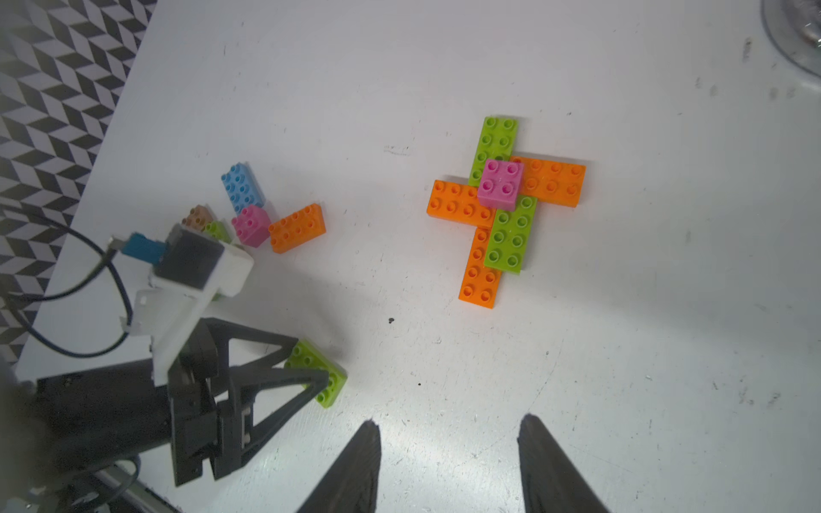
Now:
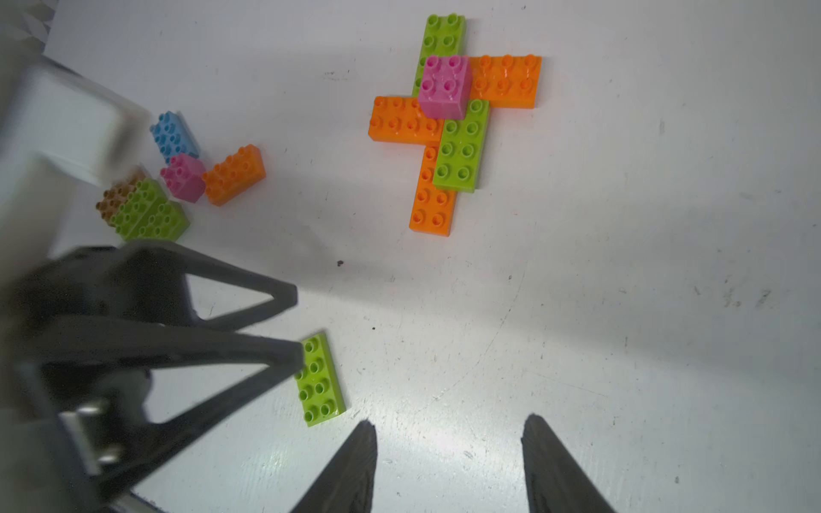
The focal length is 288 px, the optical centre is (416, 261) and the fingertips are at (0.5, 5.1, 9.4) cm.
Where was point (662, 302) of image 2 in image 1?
[684, 392]
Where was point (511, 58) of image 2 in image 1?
[559, 165]
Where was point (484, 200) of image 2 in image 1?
[526, 281]
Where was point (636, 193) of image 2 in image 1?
[663, 292]
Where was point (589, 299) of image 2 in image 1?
[619, 381]
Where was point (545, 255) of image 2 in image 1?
[580, 337]
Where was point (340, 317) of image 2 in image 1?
[388, 370]
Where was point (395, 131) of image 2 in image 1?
[452, 213]
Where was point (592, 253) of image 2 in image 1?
[622, 341]
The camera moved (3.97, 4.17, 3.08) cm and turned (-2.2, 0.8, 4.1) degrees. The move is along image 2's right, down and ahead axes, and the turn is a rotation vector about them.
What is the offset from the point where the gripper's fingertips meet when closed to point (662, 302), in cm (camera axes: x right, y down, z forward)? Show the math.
Same point in image 1: (684, 392)
Lens distortion: small, but non-square pixels can throw off triangulation
Depth by eye ≈ 17.8 cm
Right of the camera ≈ 15.2 cm
Down from the camera ≈ 2.3 cm
Offset = (right, down, depth) − fingertips = (15.2, 2.3, 17.8) − (0.5, 5.1, 9.4) = (14.7, -2.8, 8.4) cm
If I closed now, would that point be between the fingertips? no
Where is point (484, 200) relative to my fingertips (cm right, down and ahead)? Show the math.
Same point in image 1: (526, 281)
Lens distortion: small, but non-square pixels can throw off triangulation
Depth by eye ≈ 21.3 cm
Right of the camera ≈ 5.0 cm
Down from the camera ≈ -4.2 cm
Offset = (right, down, depth) − fingertips = (5.0, -4.2, 21.3) − (0.5, 5.1, 9.4) = (4.5, -9.3, 11.9) cm
If I closed now, would that point be between the fingertips? no
